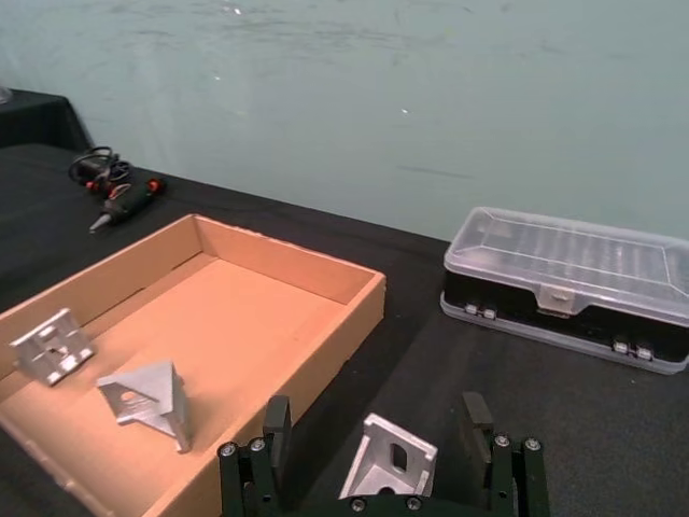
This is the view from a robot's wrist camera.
Prompt: How much is the distance from the angle iron @ (x=390, y=465) to the surface at (x=184, y=334)? Give it in cm. No need to be exact. Use a full sentence.
Response: The distance separating the angle iron @ (x=390, y=465) and the surface at (x=184, y=334) is roughly 18 cm.

Prompt: How much is the distance from the organizer case @ (x=571, y=275) to the desk @ (x=431, y=311)? Give it in cm. No need to be exact. Use a full sentence.
Response: The distance separating the organizer case @ (x=571, y=275) and the desk @ (x=431, y=311) is roughly 10 cm.

Prompt: How much is the distance from the box @ (x=323, y=275) to the surface at (x=271, y=205)? Give it in cm. No need to be exact. Use a full sentence.
Response: The distance separating the box @ (x=323, y=275) and the surface at (x=271, y=205) is roughly 19 cm.

Prompt: How much is the distance from the surface at (x=464, y=317) to the surface at (x=46, y=448)? Give it in cm. No need to be exact. Use a full sentence.
Response: The distance separating the surface at (x=464, y=317) and the surface at (x=46, y=448) is roughly 28 cm.

Prompt: How much is the distance from the surface at (x=508, y=268) to the surface at (x=531, y=491)? Give it in cm. No need to be exact. Use a full sentence.
Response: The distance separating the surface at (x=508, y=268) and the surface at (x=531, y=491) is roughly 19 cm.

Prompt: Depth to the box @ (x=323, y=275), please. Give it in cm. No need to be exact. Use a full sentence.
Response: From the look of it, the box @ (x=323, y=275) is 33 cm from the camera.

Prompt: is the camera less than 10 cm away from the organizer case @ (x=571, y=275)
Response: no

Prompt: How far does the camera sit from the desk @ (x=431, y=311)? Give it in cm. No need to be exact. Use a full sentence.
Response: From the look of it, the desk @ (x=431, y=311) is 33 cm from the camera.

